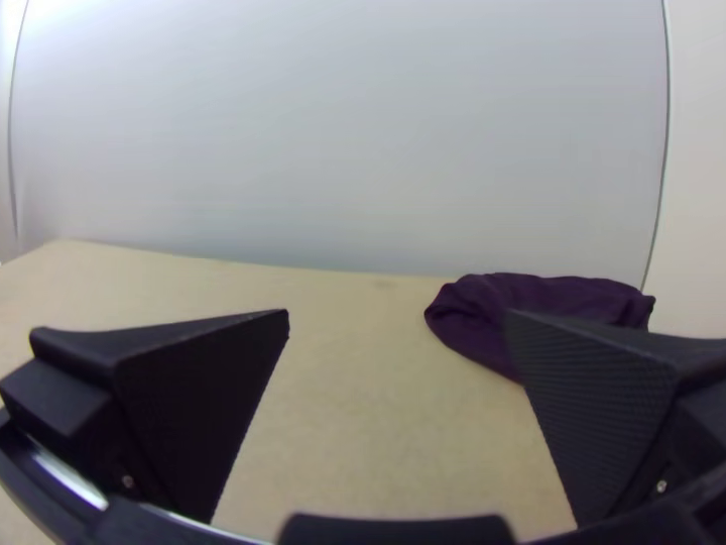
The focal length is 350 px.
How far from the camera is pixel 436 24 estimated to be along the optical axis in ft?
1.52

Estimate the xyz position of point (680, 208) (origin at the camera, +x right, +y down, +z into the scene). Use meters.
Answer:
(0.664, -0.112, 0.492)

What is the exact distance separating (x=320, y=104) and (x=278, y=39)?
15.0 centimetres

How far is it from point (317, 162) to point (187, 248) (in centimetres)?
33.6

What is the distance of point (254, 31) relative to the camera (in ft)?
1.63

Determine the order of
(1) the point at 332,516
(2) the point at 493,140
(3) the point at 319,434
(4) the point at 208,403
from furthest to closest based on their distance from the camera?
(2) the point at 493,140 > (3) the point at 319,434 > (1) the point at 332,516 > (4) the point at 208,403

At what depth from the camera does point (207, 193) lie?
0.62 m

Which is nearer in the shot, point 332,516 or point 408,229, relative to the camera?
point 332,516

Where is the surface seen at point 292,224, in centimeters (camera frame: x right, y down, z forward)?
(-12.9, -8.6, 62.5)

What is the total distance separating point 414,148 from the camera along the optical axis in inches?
21.75

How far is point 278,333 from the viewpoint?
0.329ft

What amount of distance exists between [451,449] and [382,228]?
426 millimetres

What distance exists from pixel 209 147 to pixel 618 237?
2.770 ft

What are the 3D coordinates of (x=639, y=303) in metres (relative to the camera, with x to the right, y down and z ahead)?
(0.312, 0.046, 0.303)

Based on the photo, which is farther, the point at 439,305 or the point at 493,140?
the point at 493,140

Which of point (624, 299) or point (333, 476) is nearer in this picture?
point (333, 476)

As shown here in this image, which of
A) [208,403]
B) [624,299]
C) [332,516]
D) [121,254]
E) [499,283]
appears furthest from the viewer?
[121,254]

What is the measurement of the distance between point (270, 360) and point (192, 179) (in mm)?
638

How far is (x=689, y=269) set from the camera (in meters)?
0.48

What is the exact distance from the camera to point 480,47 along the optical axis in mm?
469

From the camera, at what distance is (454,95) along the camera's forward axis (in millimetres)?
509

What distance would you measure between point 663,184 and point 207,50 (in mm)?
981

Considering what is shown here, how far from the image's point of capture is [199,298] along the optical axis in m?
0.48
